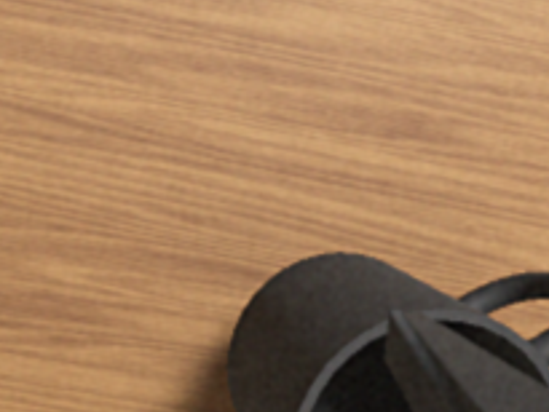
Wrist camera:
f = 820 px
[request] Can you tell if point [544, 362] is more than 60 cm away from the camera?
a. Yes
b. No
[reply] b
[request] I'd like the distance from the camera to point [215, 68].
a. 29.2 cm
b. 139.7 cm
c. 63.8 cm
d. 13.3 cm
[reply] a
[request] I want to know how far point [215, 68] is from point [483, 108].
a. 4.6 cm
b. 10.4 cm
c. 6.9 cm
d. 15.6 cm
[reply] b
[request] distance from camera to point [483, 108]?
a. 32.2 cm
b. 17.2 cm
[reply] a
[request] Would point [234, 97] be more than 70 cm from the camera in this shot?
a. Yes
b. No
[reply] b
